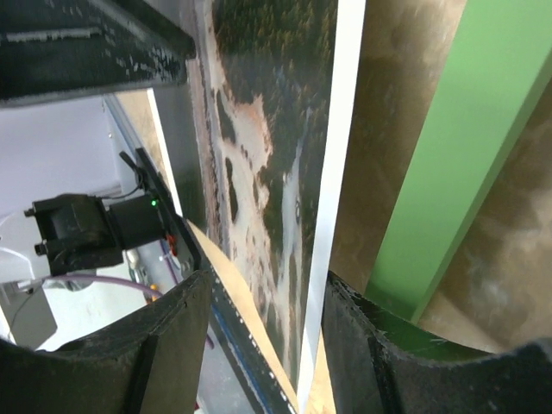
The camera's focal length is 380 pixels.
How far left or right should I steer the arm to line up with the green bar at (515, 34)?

right by 5.2 centimetres

